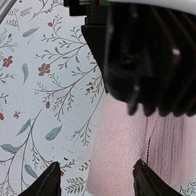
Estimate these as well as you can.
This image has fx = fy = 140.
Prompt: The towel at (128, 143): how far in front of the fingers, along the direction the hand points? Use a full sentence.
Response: Depth-wise, along the approach, the towel at (128, 143) lies in front of the fingers by 29 millimeters.

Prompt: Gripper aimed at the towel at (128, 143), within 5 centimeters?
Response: yes

